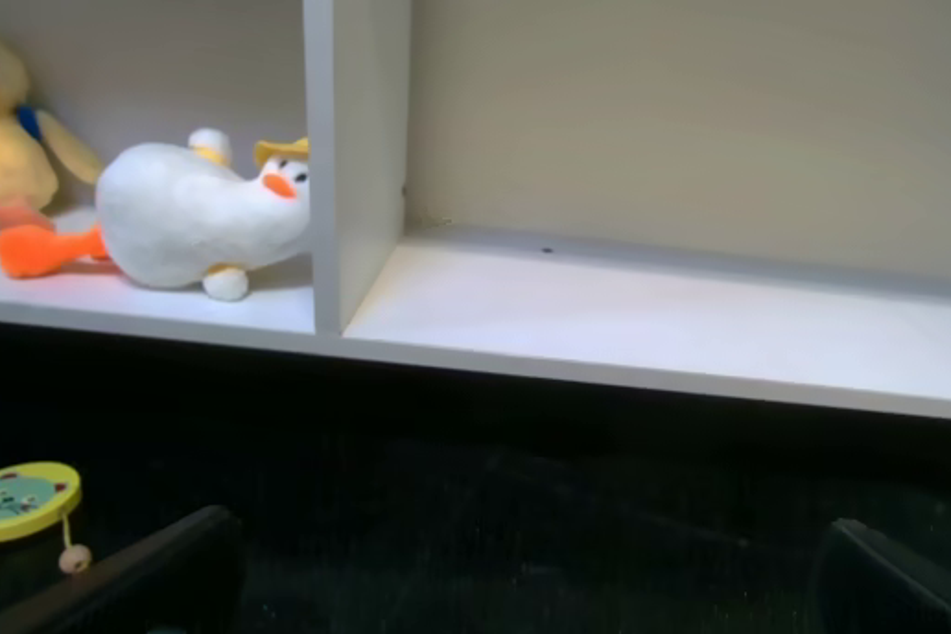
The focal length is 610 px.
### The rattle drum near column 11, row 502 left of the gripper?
Yep

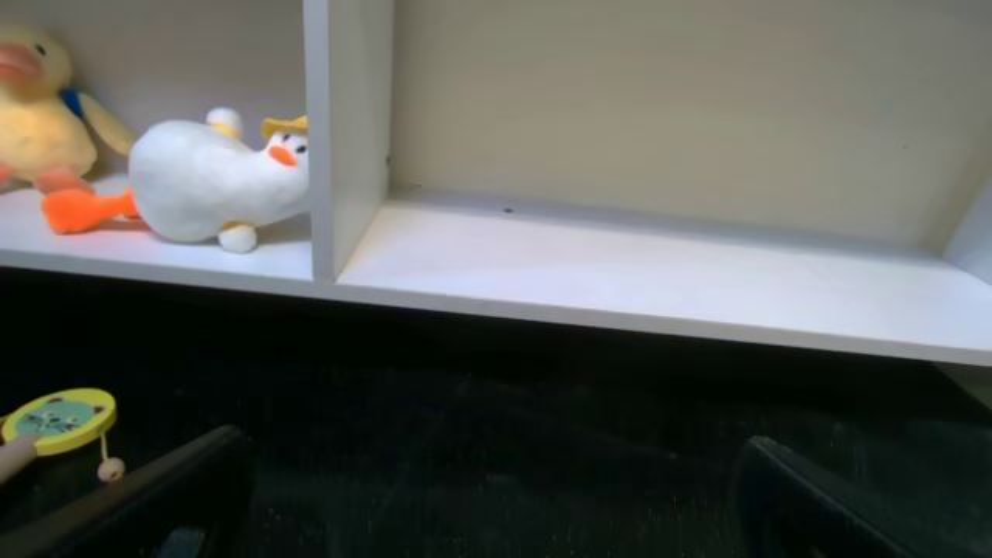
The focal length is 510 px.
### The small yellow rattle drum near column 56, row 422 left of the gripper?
Yep

